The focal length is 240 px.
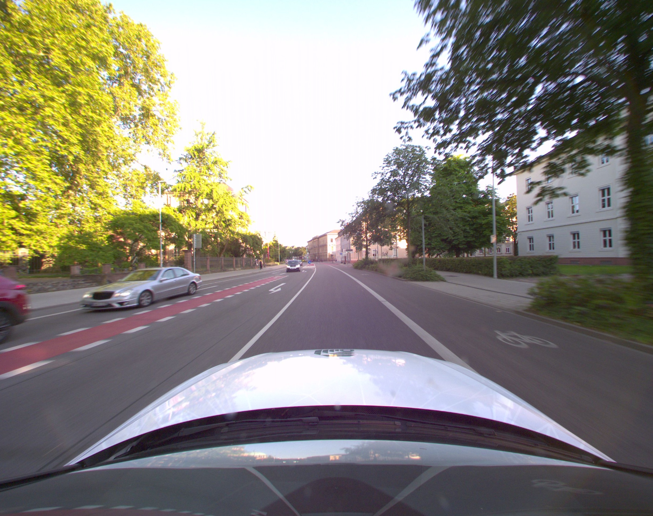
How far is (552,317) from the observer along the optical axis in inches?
226

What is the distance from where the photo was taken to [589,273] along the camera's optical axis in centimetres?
584

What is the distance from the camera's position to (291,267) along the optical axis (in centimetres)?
3179

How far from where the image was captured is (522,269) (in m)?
15.9

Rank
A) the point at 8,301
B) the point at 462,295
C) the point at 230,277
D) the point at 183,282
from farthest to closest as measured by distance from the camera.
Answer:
the point at 230,277
the point at 183,282
the point at 462,295
the point at 8,301

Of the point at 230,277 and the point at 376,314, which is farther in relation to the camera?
the point at 230,277

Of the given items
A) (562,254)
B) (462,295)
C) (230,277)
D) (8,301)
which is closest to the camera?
(8,301)

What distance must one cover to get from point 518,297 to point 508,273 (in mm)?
8065

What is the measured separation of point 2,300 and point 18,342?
0.91 metres

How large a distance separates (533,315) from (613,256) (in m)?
28.4

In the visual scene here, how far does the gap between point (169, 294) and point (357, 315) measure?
8.10 meters

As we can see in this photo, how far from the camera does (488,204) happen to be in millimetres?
29378

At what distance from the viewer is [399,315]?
6.42 m

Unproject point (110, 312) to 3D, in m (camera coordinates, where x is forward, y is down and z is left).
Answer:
(8.29, 1.86, 7.48)

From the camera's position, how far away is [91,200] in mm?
35302

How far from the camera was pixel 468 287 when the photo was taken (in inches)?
488

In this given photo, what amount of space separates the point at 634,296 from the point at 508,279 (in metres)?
12.0

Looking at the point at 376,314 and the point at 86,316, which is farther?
the point at 86,316

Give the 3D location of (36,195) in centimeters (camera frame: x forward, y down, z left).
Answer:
(2123, -524, 2555)

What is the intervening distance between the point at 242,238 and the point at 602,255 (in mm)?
45987

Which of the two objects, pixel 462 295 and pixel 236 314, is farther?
pixel 462 295

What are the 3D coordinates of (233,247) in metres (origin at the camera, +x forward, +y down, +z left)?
(41.62, -1.53, 16.66)

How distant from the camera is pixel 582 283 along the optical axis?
5.73 metres
